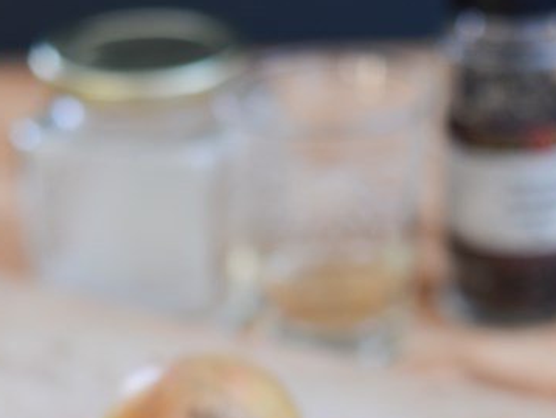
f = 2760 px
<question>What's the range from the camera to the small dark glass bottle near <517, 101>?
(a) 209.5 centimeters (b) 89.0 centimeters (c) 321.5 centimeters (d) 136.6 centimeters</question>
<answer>b</answer>
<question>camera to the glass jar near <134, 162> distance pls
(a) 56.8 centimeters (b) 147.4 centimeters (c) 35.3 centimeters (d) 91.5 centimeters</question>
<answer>d</answer>
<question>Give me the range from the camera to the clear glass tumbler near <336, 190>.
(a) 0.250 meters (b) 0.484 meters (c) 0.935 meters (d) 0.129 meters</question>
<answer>c</answer>
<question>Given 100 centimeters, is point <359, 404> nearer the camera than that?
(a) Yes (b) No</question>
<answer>a</answer>
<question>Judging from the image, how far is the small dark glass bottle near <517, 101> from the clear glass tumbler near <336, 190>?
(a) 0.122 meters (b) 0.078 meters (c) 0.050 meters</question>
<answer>b</answer>
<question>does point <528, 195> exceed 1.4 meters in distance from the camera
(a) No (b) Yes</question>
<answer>a</answer>
